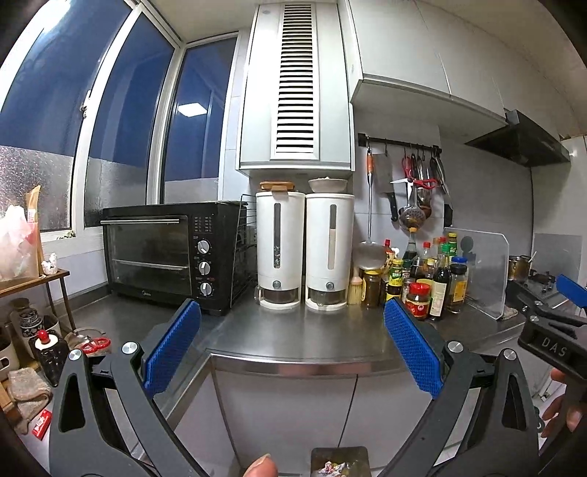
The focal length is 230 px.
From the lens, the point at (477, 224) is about 97 centimeters away.
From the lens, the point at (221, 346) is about 49 centimeters away.
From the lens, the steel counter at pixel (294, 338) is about 55 centimeters away.
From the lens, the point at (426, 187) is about 78 centimeters away.
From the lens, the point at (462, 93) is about 56 centimeters away.
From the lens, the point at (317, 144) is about 78 centimeters away.
